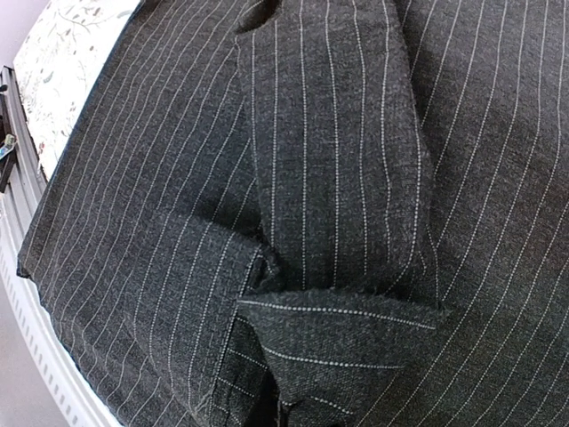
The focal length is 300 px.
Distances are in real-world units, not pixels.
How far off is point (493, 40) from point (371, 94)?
0.250 ft

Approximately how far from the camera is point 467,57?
114 mm

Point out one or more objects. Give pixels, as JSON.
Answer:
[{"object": "sleeve cuff", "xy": [347, 347]}]

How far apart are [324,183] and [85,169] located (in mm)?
165

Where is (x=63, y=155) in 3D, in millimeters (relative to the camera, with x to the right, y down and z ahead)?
(-170, -43, 186)

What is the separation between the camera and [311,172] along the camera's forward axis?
0.123m

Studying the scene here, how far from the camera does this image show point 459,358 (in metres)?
0.096

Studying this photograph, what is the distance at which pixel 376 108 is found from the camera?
117 mm

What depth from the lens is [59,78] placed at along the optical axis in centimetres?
22.6

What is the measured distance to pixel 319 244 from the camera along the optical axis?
0.116m

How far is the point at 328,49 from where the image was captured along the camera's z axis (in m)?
0.127

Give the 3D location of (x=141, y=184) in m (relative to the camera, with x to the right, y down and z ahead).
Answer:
(-0.080, -0.015, 0.155)

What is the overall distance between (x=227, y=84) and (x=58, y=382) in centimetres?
27.3

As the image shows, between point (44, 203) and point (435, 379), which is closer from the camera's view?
point (435, 379)

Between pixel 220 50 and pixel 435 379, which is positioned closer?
pixel 435 379

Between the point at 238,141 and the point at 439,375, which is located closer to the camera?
the point at 439,375

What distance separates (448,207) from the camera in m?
0.110

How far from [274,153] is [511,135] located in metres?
0.106
